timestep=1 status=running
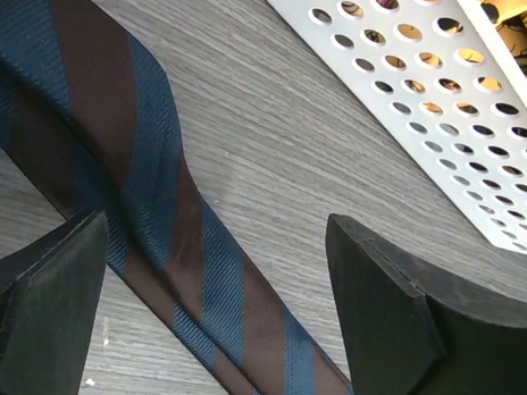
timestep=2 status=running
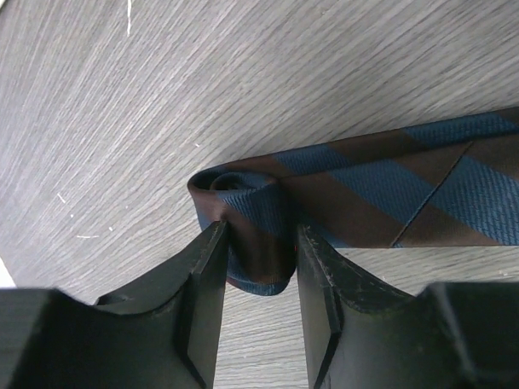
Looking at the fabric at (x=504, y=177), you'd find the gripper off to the left in this shot.
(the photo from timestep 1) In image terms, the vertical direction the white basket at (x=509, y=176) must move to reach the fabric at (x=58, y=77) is up.
